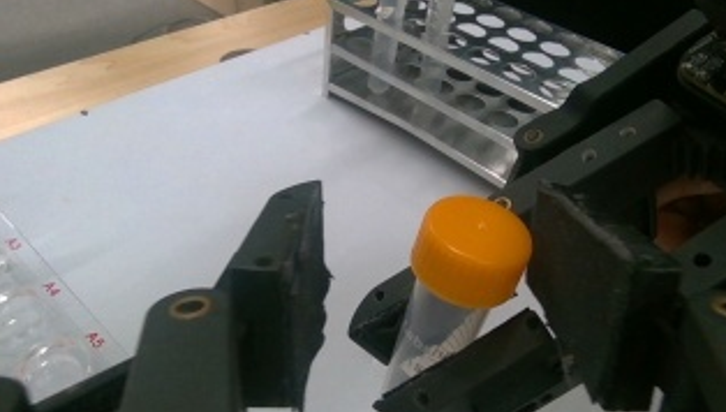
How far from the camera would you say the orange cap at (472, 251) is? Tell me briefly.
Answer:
That's 3.5 in.
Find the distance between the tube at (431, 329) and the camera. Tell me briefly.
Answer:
Somewhere near 4.0 in.
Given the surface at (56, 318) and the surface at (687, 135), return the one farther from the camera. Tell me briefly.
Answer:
the surface at (56, 318)
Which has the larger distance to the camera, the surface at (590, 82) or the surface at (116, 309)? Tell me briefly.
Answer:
The surface at (116, 309) is the more distant one.
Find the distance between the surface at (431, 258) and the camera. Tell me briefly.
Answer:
I'd estimate 3.6 in.
